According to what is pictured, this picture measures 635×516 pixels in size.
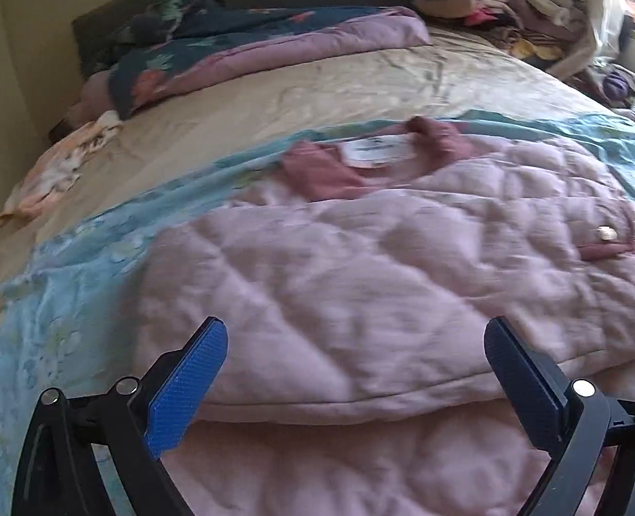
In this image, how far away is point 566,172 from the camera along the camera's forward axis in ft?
0.840

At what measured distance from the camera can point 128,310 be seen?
0.981 feet

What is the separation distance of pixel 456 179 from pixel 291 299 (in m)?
0.194

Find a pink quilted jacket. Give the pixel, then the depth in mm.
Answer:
(380,277), 190 mm

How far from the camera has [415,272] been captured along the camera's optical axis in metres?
0.189

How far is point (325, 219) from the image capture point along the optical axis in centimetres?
23.8

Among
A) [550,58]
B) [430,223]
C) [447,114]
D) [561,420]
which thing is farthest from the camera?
[550,58]

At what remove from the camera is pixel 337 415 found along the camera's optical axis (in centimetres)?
14.1

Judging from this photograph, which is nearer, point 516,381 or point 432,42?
point 516,381

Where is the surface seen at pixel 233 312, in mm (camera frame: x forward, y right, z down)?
(194, -54, 34)

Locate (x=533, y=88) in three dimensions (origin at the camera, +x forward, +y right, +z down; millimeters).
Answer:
(568, 528, -420)

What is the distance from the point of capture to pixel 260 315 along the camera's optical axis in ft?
0.609

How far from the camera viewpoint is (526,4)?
920mm

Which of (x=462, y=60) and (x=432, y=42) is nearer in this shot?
(x=462, y=60)

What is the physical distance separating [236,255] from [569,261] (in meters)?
0.247

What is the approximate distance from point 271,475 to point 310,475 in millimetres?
24

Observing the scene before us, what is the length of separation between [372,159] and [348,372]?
0.275 m

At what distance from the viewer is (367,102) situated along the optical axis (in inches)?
22.88
